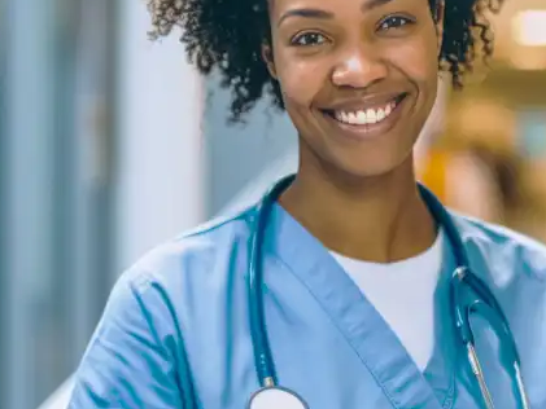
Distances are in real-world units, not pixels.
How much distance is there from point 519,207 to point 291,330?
10.8m

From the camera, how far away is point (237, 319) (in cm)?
76

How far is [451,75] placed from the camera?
915 millimetres

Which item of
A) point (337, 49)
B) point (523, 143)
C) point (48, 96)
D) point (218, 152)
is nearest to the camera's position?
point (337, 49)

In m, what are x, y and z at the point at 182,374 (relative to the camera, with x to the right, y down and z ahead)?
(-0.06, 0.12, 0.72)

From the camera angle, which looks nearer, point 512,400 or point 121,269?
point 512,400

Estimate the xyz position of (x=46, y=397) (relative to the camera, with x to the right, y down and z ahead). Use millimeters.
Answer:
(-583, 499, 2703)

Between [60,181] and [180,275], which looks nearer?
[180,275]

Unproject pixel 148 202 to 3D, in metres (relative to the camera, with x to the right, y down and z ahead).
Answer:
(-0.37, -0.01, 3.11)

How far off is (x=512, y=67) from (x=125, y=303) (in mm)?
11732

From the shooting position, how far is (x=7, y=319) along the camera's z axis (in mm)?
2406

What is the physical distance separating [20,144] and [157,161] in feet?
2.45

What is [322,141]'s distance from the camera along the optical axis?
75 centimetres

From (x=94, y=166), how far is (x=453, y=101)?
6.34 metres

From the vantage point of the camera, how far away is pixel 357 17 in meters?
0.72

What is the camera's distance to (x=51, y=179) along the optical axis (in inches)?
108

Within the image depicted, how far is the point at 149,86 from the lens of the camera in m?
3.08

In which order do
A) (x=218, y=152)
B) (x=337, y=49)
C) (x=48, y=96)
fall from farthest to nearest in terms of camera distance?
1. (x=218, y=152)
2. (x=48, y=96)
3. (x=337, y=49)

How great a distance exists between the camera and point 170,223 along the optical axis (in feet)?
10.1

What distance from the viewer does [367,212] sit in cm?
80

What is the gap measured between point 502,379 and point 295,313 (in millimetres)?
156

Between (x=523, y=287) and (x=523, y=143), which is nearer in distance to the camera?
(x=523, y=287)

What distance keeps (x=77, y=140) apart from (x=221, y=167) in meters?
0.55
